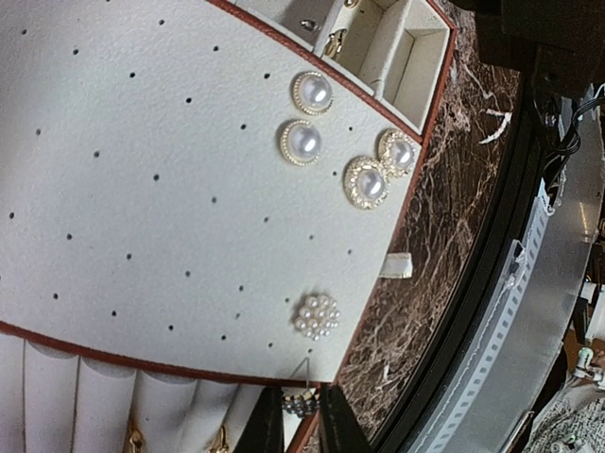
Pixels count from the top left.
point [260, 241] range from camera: 8.1 cm.
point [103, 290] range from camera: 6.4 cm.
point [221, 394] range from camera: 8.2 cm.
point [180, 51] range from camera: 6.3 cm.
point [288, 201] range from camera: 8.3 cm.
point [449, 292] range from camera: 17.2 cm.
